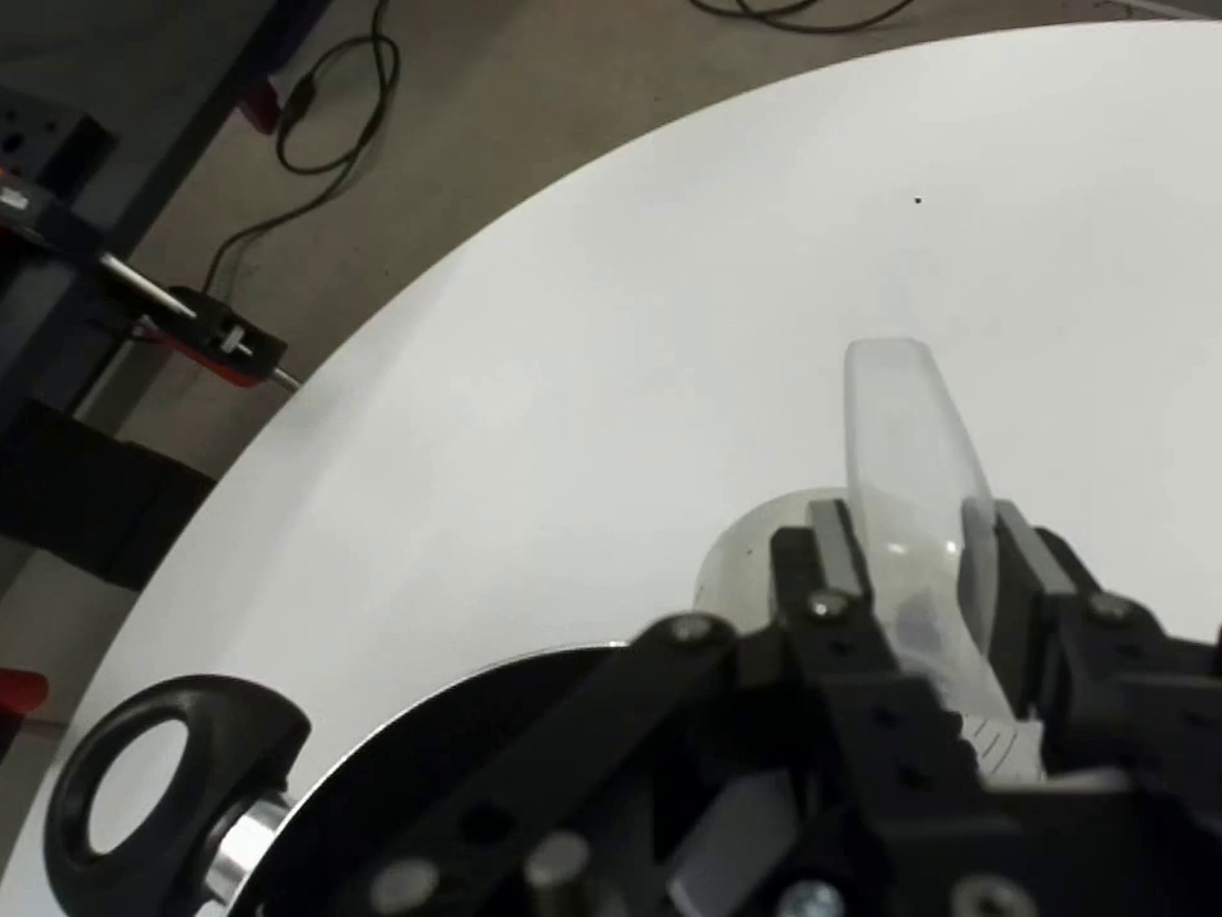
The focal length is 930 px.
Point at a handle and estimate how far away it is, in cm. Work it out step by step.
Pixel: (241, 717)
Endpoints: (83, 740), (218, 835)
Apparent size = √((218 − 83)² + (835 − 740)²) = 165 px
True size ≈ 5.0 cm
Depth = focal length × true size / apparent size = 930 × 5.0 / 165 = 28.2 cm
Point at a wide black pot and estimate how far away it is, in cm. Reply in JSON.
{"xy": [241, 848], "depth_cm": 28.2}
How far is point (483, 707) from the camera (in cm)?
28.5
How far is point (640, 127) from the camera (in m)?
1.311
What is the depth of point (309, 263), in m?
1.302
